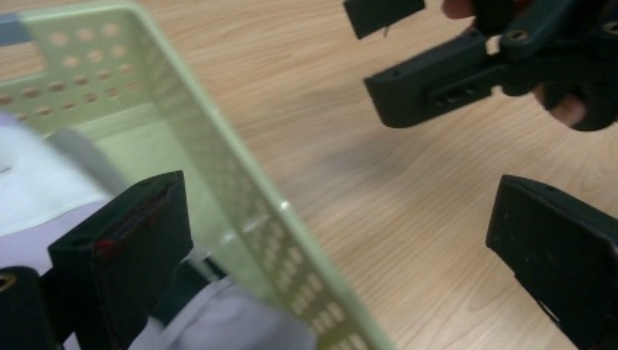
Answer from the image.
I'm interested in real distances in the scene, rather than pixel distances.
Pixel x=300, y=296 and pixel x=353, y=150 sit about 6in from each other.
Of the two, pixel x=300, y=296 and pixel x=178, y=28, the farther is pixel x=178, y=28.
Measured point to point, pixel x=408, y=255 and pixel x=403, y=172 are 3in apart.
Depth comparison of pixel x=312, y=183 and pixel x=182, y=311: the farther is pixel x=312, y=183.
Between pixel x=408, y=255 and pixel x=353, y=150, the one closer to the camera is pixel x=408, y=255.
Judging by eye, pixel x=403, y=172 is 11in from the camera.
